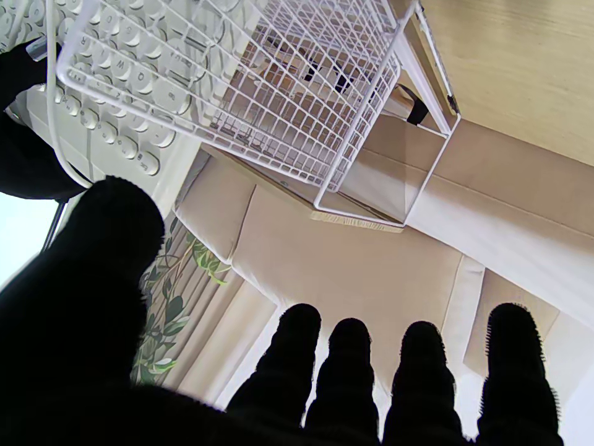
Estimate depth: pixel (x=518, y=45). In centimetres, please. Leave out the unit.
23.9
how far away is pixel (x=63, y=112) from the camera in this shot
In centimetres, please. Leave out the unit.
22.5
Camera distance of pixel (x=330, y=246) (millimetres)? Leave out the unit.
524
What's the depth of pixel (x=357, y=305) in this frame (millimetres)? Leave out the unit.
488
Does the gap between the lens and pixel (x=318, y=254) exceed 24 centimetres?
Yes.
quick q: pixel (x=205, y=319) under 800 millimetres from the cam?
Yes.
